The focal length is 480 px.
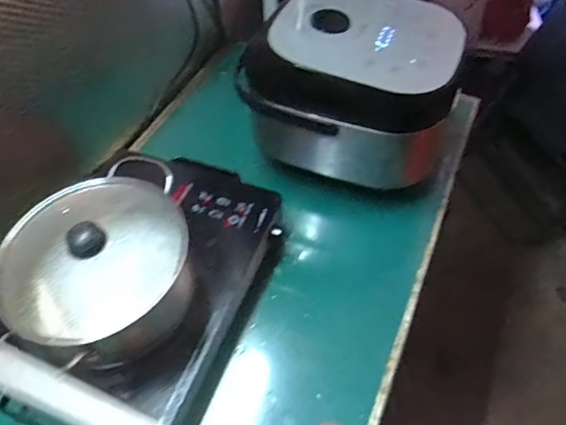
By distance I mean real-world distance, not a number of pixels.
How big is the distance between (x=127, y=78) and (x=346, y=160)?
0.471 metres

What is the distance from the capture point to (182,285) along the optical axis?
0.634 m

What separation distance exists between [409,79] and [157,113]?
1.874ft

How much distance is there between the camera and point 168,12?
89.2cm

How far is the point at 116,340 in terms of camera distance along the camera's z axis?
0.591m

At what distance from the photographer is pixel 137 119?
997 millimetres

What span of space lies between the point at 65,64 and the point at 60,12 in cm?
9.6

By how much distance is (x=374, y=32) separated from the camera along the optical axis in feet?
2.459

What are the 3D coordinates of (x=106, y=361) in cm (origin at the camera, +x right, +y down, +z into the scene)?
(-21.0, 17.6, 58.7)

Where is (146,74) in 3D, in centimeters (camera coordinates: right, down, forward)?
(-27.2, -27.6, 95.3)

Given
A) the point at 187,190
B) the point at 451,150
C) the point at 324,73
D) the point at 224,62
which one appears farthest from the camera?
the point at 224,62

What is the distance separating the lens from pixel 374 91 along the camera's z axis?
26.27 inches

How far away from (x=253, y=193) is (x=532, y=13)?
1.877 m

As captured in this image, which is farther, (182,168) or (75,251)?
(182,168)

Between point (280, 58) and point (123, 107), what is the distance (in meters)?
0.410

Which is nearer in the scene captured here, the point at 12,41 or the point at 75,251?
the point at 75,251

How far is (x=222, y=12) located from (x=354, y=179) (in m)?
0.616

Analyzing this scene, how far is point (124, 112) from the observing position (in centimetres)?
96.9

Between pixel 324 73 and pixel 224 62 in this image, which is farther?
pixel 224 62

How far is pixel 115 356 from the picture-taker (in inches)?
23.34

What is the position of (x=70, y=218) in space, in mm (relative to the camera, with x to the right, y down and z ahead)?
(-268, 7, 615)

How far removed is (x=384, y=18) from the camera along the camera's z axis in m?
0.766

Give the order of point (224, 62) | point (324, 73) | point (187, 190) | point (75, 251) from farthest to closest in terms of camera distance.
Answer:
point (224, 62) → point (187, 190) → point (324, 73) → point (75, 251)
